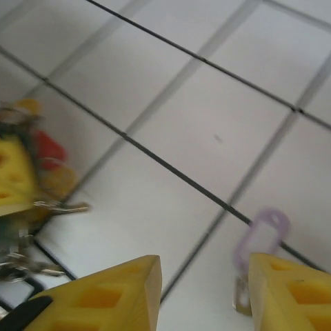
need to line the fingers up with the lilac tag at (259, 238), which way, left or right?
right

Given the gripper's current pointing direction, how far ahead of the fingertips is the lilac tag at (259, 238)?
7.5 centimeters

